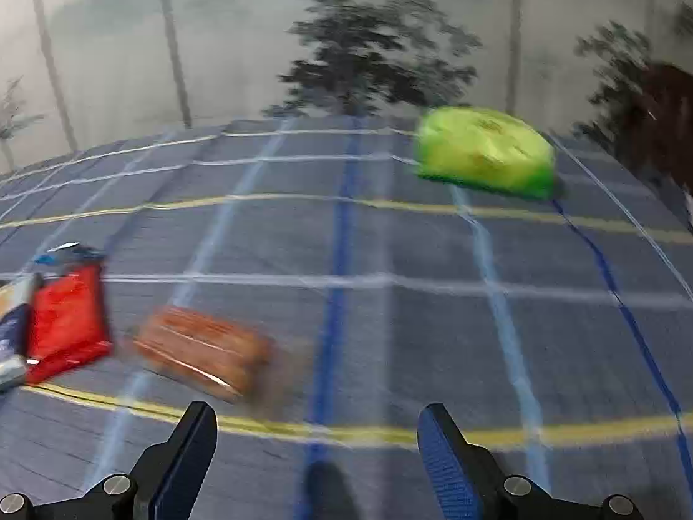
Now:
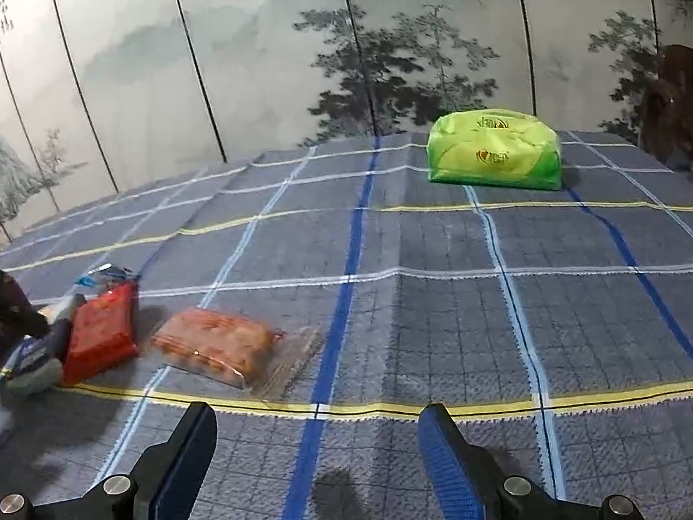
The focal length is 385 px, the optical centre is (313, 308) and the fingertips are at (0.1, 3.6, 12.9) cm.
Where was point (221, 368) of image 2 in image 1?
[209, 380]
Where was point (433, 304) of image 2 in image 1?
[425, 318]
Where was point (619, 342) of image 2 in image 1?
[601, 373]
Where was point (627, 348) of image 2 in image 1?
[608, 380]
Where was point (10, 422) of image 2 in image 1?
out of view
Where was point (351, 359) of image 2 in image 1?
[346, 376]
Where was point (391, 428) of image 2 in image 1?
[392, 455]
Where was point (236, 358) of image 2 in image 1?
[224, 369]
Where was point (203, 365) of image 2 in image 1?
[189, 375]
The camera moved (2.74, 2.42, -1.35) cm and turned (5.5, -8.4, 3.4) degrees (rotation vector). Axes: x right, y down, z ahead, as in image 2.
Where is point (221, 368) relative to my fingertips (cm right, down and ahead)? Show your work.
In image 1: (209, 380)
Lens distortion: small
Without the rotation = (209, 380) rotated by (-5.5, 8.4, -3.4) degrees = (271, 421)
Disparity in y = 421 - 368 = 53 px
Pixels from centre = 421 - 308 = 113 px
Depth = (focal length × move down - pixels from centre × move ahead) / disparity = (385 × 2.42 - 113 × (-1.35)) / 53 = (931.7 - (-152.55)) / 53 = 1084.25 / 53 = 20.5 cm
Right of the camera ≈ -5.1 cm
Down from the camera ≈ 3.2 cm
Offset = (right, down, depth) - fingertips = (-5.1, 3.2, 20.5) - (0.1, 3.6, 12.9) = (-5.2, -0.4, 7.6) cm
Would closing now pinch that exact spot? no
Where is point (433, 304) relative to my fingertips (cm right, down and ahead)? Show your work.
In image 1: (425, 318)
Lens distortion: small
Without the rotation = (425, 318) rotated by (-5.5, 8.4, -3.4) degrees = (492, 348)
Disparity in x = 492 - 433 = 59 px
Pixels from centre = 492 - 313 = 179 px
Depth = (focal length × move right - pixels from centre × move ahead) / disparity = (385 × 2.74 - 179 × (-1.35)) / 59 = (1054.9 - (-241.65)) / 59 = 1296.55 / 59 = 22.0 cm
Right of the camera ≈ 7.0 cm
Down from the camera ≈ -0.3 cm
Offset = (right, down, depth) - fingertips = (7.0, -0.3, 22.0) - (0.1, 3.6, 12.9) = (6.9, -3.9, 9.1) cm
Would closing now pinch that exact spot? no
